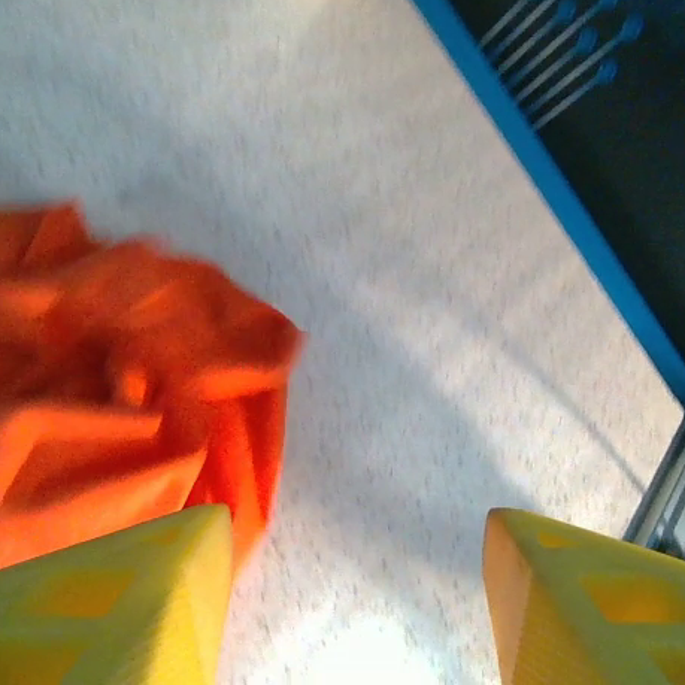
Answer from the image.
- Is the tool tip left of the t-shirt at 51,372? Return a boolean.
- False
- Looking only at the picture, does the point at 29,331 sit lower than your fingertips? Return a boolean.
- False
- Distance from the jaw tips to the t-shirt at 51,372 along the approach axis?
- 159 mm
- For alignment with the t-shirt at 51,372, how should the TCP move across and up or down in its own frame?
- 142 mm to the left, then 68 mm down
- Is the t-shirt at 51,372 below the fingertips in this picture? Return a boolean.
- False
